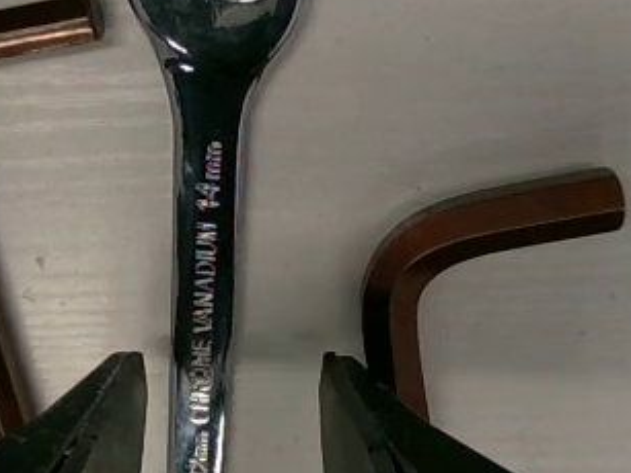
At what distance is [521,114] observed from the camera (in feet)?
0.460

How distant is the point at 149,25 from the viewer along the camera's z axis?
0.432ft

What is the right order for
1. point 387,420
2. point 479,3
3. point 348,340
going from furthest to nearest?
point 348,340
point 479,3
point 387,420

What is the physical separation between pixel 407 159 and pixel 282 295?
0.034 metres

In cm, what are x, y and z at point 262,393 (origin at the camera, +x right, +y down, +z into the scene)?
(-1.1, 3.1, 15.8)

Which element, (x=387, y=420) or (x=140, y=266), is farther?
(x=140, y=266)

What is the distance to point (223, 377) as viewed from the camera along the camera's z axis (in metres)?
0.155

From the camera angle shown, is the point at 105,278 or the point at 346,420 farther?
the point at 105,278

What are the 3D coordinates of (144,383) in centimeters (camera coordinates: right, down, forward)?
(-3.2, 2.8, 14.9)

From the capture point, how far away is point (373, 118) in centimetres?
14.0

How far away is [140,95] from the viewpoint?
0.137m

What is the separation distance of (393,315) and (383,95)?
0.040m

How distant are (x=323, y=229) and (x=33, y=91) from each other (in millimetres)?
56

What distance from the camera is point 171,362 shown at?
0.154m

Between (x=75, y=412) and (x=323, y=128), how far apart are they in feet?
0.208

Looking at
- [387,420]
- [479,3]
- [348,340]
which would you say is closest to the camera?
[387,420]

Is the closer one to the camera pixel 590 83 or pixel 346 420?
pixel 346 420

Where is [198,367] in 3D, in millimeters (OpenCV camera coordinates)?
(-23, 25, 154)

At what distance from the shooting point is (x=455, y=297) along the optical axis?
0.152 metres

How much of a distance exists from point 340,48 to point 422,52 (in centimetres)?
1.3

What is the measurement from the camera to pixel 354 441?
0.103m

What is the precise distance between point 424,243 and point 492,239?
11mm

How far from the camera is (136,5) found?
0.428 feet
